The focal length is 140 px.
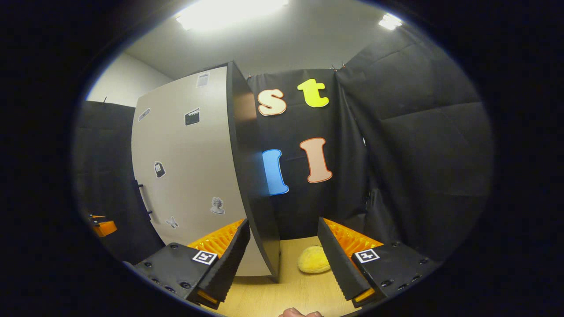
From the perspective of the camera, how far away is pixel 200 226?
0.307 m

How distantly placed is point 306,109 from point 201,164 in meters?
0.801

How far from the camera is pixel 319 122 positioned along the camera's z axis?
0.880 metres

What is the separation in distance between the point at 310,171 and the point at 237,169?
0.613 meters

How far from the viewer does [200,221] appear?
306 millimetres

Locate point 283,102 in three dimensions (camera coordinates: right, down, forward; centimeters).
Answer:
(0.2, -46.4, 88.7)

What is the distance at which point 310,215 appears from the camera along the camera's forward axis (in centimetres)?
85.2

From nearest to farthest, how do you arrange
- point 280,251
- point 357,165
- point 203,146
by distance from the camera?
1. point 203,146
2. point 280,251
3. point 357,165

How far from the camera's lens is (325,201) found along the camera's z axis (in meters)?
0.861

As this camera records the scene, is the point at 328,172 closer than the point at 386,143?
No

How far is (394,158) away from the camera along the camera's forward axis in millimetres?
541

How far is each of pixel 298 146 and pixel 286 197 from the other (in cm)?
37.4

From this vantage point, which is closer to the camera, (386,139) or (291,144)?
(386,139)

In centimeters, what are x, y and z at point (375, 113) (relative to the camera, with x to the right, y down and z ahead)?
(50.7, -30.1, 60.4)

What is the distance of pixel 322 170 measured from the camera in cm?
86.5

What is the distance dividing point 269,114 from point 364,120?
0.604m

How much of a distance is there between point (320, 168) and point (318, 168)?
0.015 metres

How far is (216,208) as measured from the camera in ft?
1.032

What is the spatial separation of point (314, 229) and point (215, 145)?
87.7cm

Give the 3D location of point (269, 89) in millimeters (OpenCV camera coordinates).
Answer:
(-93, -595, 888)

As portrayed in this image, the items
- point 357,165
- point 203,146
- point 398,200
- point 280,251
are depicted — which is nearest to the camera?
point 203,146

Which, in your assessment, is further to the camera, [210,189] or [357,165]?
[357,165]

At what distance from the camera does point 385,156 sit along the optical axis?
608mm
